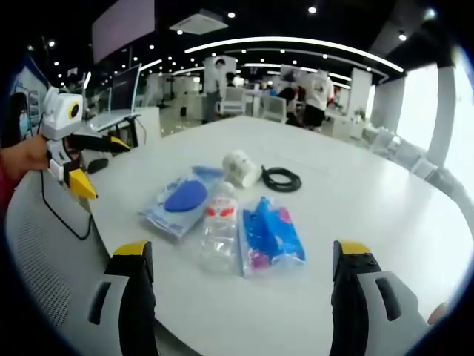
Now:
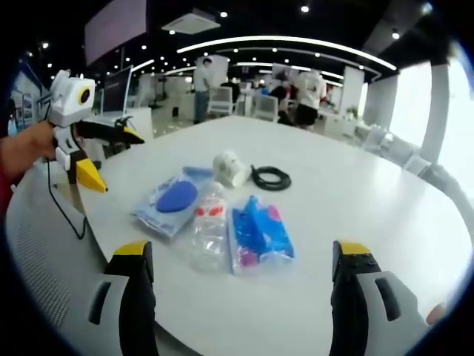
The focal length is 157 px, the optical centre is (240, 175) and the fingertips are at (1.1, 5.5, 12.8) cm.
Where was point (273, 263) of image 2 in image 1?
[284, 266]
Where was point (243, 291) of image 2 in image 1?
[253, 294]
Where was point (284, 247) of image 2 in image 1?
[296, 249]
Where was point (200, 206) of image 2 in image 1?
[210, 206]
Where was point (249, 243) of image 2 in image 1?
[260, 245]
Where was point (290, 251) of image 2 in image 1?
[301, 253]
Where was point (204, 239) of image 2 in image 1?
[214, 241]
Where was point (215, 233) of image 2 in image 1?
[227, 234]
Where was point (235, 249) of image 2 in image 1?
[246, 251]
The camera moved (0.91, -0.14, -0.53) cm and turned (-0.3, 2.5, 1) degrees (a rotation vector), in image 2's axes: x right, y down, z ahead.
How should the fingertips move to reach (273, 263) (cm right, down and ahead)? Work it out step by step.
Match in image 1: (284, 266)
Lens distortion: too large to triangulate
Estimated depth ≈ 20.8 cm
Right of the camera ≈ 5.0 cm
Down from the camera ≈ 13.5 cm
Offset = (right, down, depth) - fingertips = (5.0, 13.5, 20.8) - (1.1, 5.5, 12.8) = (3.9, 8.0, 8.0) cm
Would the fingertips close on that exact spot? no
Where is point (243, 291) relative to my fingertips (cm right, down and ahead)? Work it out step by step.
Match in image 1: (253, 294)
Lens distortion: too large to triangulate
Estimated depth ≈ 17.7 cm
Right of the camera ≈ 0.4 cm
Down from the camera ≈ 16.5 cm
Offset = (right, down, depth) - fingertips = (0.4, 16.5, 17.7) - (1.1, 5.5, 12.8) = (-0.7, 11.0, 4.9) cm
Would the fingertips close on that exact spot? no
